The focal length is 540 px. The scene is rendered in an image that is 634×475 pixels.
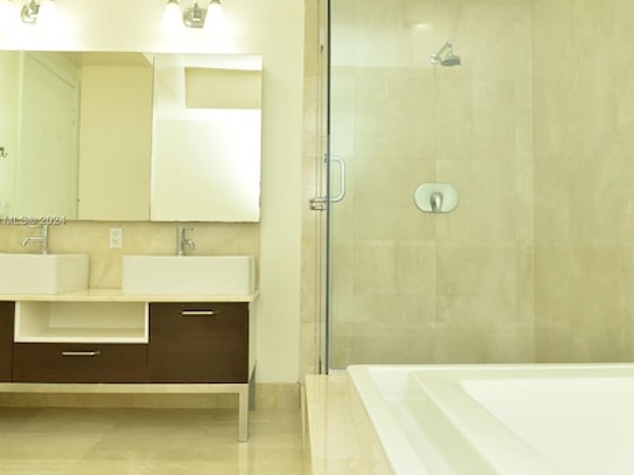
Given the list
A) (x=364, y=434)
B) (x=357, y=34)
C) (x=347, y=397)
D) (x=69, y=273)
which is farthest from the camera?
(x=69, y=273)

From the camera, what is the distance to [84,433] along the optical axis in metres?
2.56

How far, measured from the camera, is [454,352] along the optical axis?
2.09 metres

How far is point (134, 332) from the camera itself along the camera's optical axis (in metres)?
2.73

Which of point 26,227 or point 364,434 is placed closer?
point 364,434

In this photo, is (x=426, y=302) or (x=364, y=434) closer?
(x=364, y=434)

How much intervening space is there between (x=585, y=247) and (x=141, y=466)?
1.94 meters

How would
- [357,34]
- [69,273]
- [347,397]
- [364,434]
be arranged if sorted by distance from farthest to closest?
[69,273]
[357,34]
[347,397]
[364,434]

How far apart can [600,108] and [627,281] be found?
0.69 m

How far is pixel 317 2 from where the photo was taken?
298 centimetres

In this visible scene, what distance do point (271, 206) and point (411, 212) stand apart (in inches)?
43.6

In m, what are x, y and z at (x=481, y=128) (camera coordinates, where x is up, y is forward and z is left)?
(0.44, 2.16, -0.66)

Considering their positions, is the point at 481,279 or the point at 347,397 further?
the point at 481,279

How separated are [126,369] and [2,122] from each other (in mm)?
1556

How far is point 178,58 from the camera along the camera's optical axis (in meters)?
2.96

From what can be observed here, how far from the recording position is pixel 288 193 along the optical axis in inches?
119

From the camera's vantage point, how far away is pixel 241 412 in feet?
8.10

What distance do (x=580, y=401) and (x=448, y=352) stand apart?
0.80m

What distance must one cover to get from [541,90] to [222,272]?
5.29ft

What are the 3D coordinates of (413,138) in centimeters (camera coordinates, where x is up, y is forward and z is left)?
(39, 210, -37)

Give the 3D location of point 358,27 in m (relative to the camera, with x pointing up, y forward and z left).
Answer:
(0.80, 2.06, -0.16)

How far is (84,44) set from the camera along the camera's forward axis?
9.92 feet

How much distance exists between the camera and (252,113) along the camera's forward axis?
2946 mm
